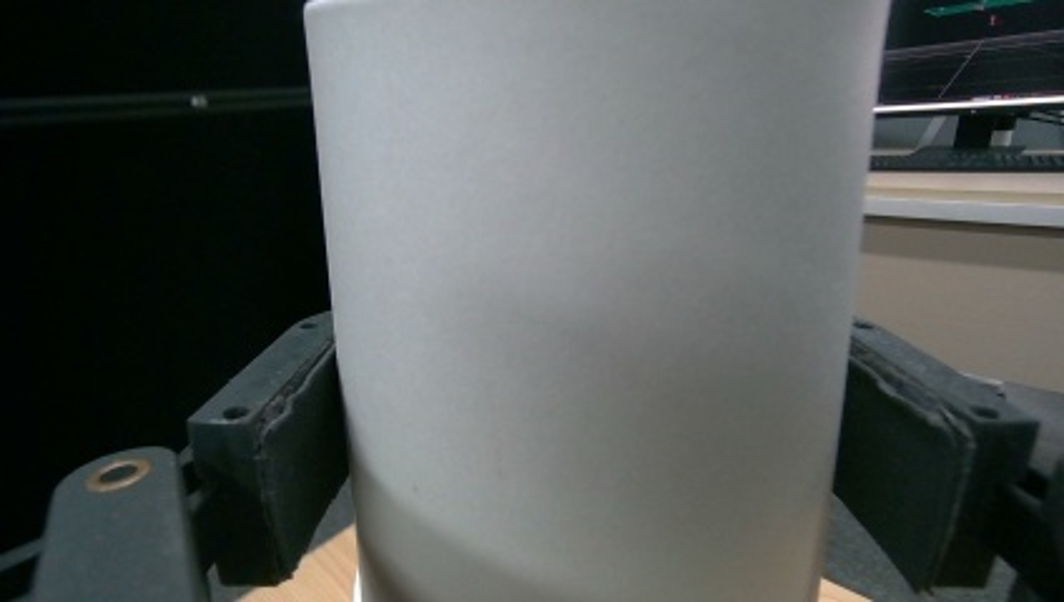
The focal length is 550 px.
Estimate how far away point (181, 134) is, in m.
1.088
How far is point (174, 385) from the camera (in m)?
1.195
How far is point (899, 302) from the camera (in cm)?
126.4
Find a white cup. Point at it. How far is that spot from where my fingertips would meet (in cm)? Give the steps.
Where the fingertips would meet: at (574, 332), depth: about 11.2 cm
White cup: at (590, 302), depth: about 5.5 cm
Ahead = object depth - fingertip depth = 5.5 - 11.2 = -5.7 cm
Right of the fingertips: about -0.3 cm
Down from the fingertips: about -0.6 cm
Straight-line distance = sqrt(ahead^2 + right^2 + down^2) = sqrt((-5.7)^2 + (-0.3)^2 + (-0.6)^2) = 5.7 cm
